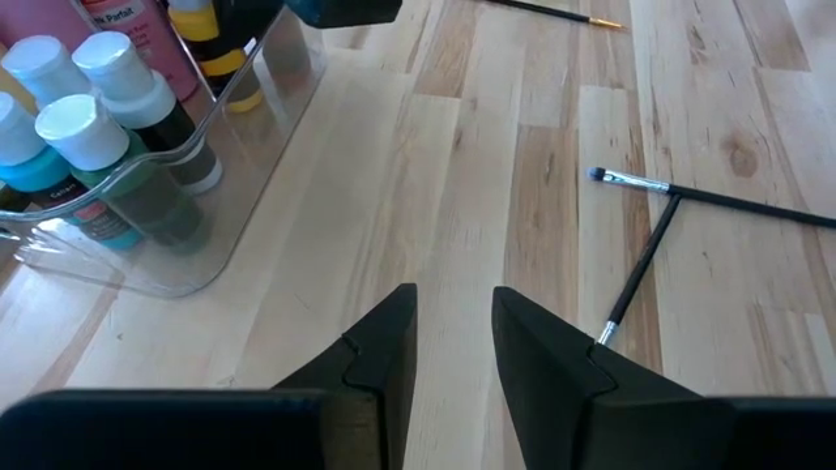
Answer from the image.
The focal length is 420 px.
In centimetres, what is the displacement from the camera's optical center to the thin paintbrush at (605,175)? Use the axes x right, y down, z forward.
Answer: (12.2, -4.2, 27.9)
